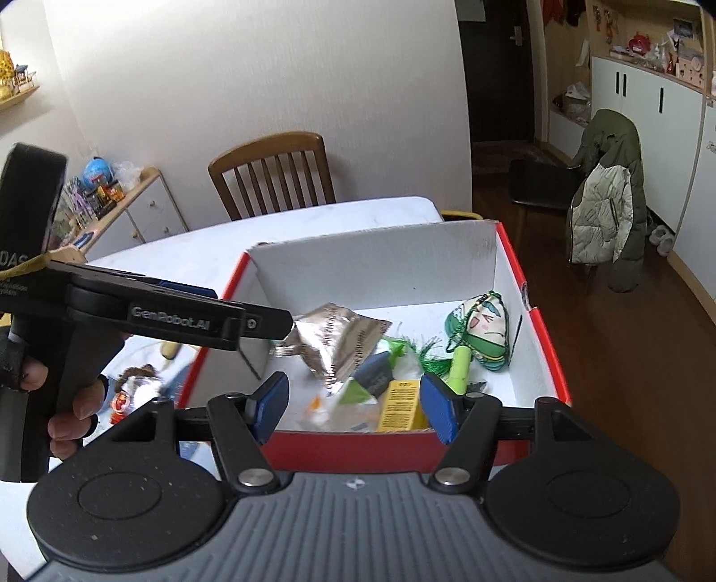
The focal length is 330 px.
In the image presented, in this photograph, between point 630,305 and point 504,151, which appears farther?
point 504,151

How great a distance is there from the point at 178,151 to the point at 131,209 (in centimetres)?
32.2

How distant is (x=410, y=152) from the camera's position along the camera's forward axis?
3.932 ft

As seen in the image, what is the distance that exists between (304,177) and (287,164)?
8.8 cm

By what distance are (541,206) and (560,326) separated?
49.6 cm

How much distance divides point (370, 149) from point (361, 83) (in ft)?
0.87

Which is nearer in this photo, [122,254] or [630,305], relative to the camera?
[122,254]

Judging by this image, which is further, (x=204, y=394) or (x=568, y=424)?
(x=204, y=394)

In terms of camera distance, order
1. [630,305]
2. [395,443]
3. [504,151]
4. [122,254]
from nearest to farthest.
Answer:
[395,443] → [122,254] → [630,305] → [504,151]

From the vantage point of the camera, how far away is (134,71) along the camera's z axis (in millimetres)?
881

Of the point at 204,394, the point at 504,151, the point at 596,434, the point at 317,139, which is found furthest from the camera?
the point at 504,151

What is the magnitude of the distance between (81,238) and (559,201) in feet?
5.67

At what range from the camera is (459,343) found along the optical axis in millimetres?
318

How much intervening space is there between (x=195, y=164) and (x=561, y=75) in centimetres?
271.0

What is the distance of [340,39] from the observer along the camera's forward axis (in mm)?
897

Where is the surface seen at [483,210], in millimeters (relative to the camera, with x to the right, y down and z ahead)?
(777, -541, 1881)

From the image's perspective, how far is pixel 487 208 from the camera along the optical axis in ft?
6.18

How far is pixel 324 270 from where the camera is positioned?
372 mm

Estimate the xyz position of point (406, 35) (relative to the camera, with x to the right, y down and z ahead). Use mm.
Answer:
(179, -912, 882)

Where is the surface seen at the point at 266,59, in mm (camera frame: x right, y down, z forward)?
(-311, -851, 936)

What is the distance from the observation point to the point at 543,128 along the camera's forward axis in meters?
2.29

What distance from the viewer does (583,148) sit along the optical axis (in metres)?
1.08

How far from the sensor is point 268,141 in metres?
1.05
